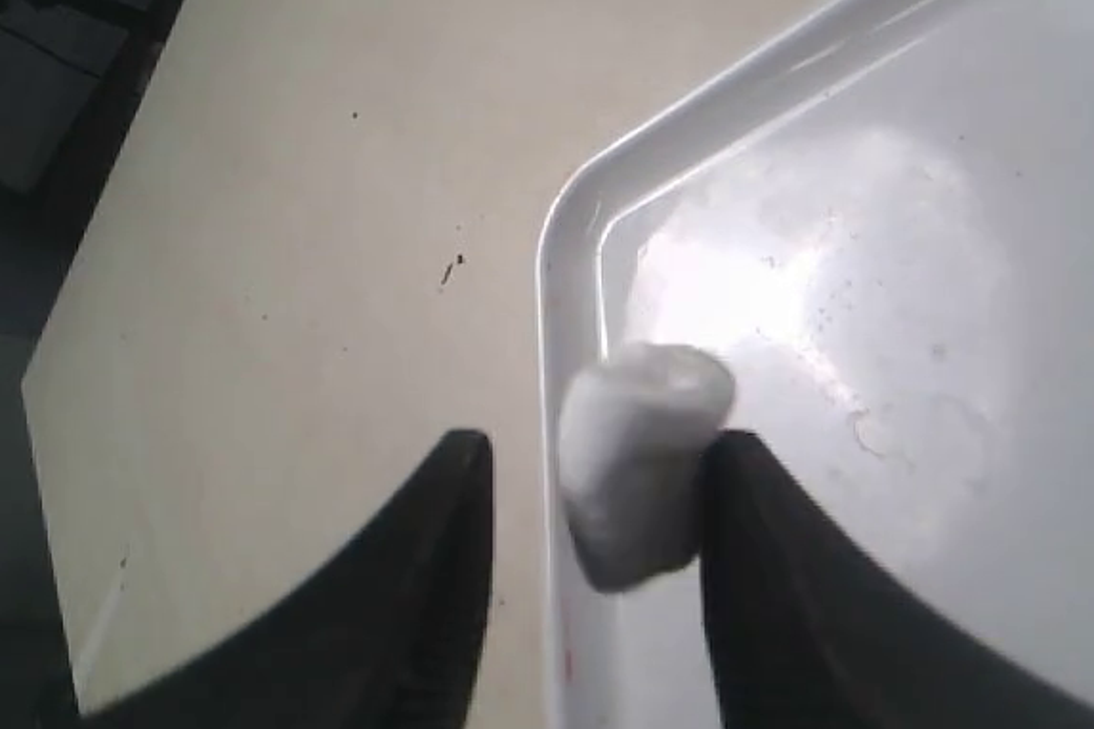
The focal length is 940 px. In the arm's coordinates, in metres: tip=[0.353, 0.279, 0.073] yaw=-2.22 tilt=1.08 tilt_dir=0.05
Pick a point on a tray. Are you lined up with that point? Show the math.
Tray: at (932, 214)
Where the gripper would land if lowered straight down: (943, 539)
Error right in the image ≈ 0.005 m
Error up in the image ≈ 0.063 m
Image right, in the arm's axes = (cos(yaw), sin(yaw)) = (cos(-2.22), sin(-2.22)) = (-0.605, -0.797)
Image up, in the arm's axes = (-sin(yaw), cos(yaw)) = (0.797, -0.605)
Move = error right × image right + error up × image up = 0.005 × (-0.605, -0.797) + 0.063 × (0.797, -0.605) = (0.047, -0.042) m
Target = tip + move = (0.353, 0.279) + (0.047, -0.042) = (0.400, 0.237) m
Distance to move = √(0.047² + (-0.042)²) = 0.063 m
Lined up (within 0.02 m)? 0.063 ≥ 0.02, so no
